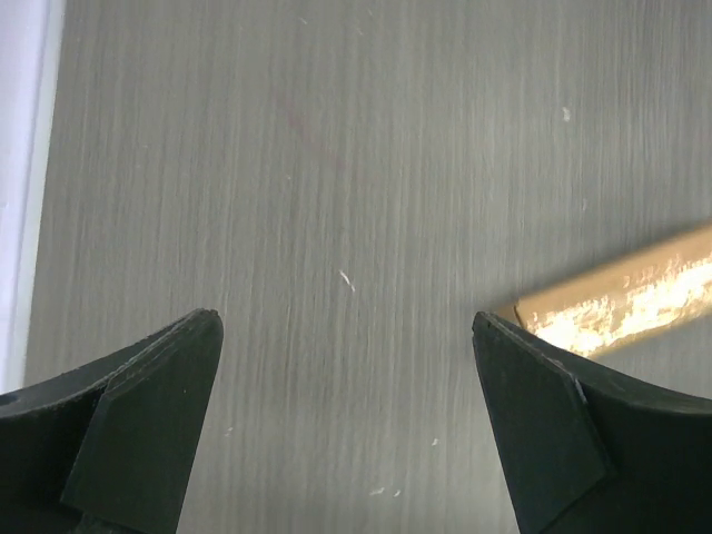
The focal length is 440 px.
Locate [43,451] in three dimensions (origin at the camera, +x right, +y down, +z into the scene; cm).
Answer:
(-4.7, 2.7, 6.4)

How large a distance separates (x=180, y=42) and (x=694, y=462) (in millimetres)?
514

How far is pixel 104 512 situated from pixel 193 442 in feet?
0.138

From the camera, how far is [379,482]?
1.247 ft

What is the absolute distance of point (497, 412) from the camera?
0.403 ft

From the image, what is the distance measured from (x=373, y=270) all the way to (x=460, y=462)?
18.0 cm

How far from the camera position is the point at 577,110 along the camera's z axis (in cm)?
37.0

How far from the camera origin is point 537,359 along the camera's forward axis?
0.098 m

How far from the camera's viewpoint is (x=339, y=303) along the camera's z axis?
396 millimetres

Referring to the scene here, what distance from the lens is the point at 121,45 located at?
1.486ft

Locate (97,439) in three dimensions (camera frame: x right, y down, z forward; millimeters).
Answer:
(-46, 30, 77)

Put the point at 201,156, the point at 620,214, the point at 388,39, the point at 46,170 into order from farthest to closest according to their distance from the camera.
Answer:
the point at 46,170 → the point at 201,156 → the point at 388,39 → the point at 620,214

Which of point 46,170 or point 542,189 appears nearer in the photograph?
point 542,189

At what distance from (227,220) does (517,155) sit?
0.272 m

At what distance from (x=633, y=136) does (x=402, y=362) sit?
10.71 inches

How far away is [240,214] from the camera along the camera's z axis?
0.418 m

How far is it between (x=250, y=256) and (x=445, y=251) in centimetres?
18.1

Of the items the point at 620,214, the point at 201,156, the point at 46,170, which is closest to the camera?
the point at 620,214

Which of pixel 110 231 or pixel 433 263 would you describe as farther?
pixel 110 231

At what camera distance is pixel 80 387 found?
82 millimetres

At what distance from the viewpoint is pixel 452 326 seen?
37.8 centimetres

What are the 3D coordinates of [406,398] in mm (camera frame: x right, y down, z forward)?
(43, 113, 381)
